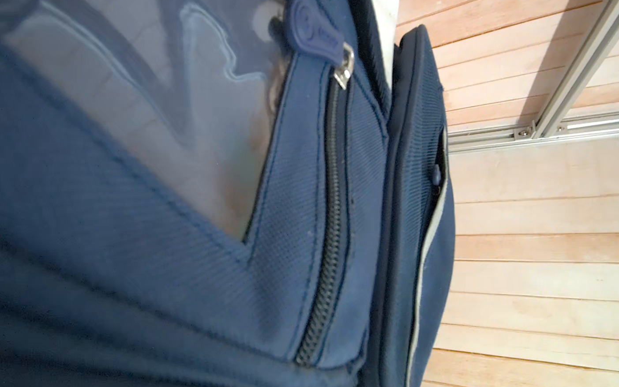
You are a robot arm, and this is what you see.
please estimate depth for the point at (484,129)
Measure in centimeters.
about 76.4 centimeters
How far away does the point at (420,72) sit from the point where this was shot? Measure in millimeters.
about 175 millimeters
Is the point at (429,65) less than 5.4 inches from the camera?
no
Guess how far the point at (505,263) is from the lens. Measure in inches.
about 27.2 inches
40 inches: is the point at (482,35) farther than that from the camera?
no
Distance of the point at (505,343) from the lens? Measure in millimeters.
about 644 millimeters
